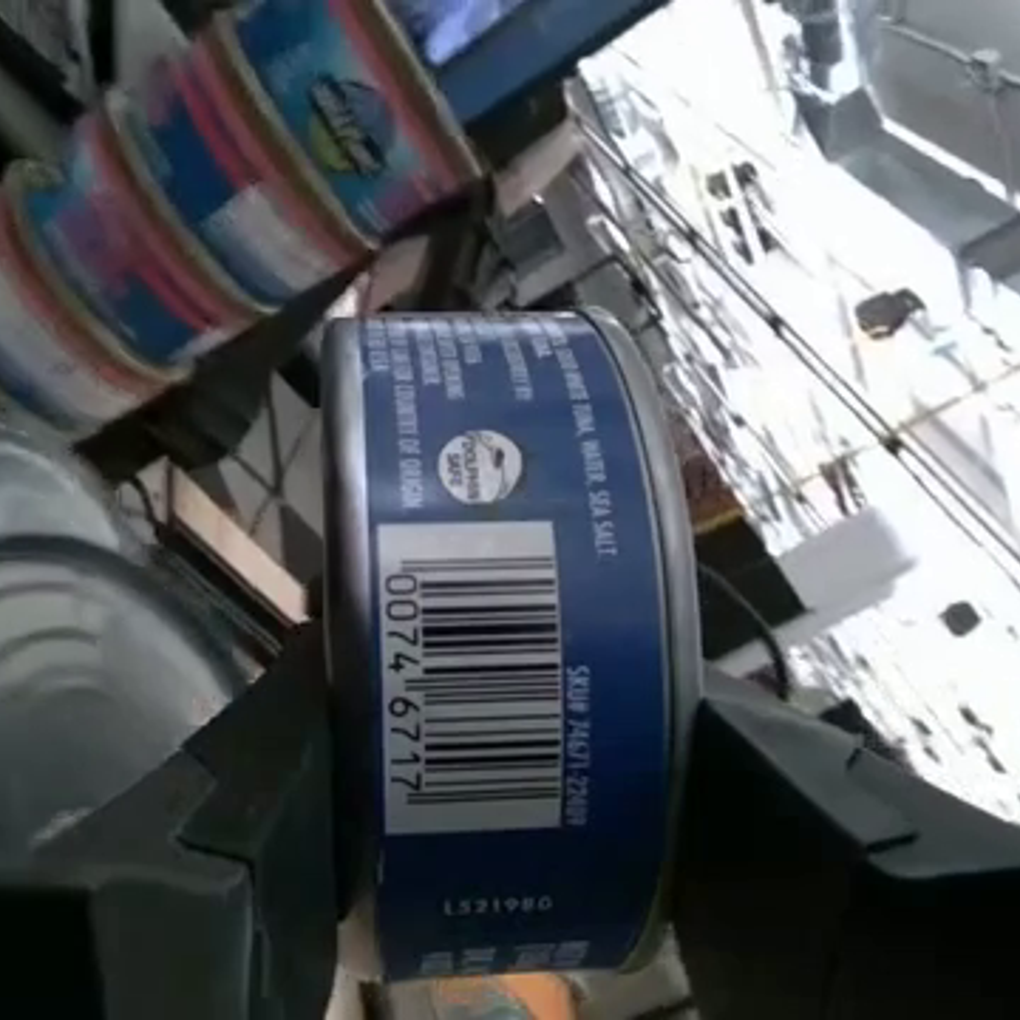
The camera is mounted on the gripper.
The estimated depth of the blue-sided can at (236, 179) from the camera is 26 cm.
The actual length of the blue-sided can at (236, 179) is close to 8 cm.
The physical width of the blue-sided can at (236, 179) comes out to 4 cm.
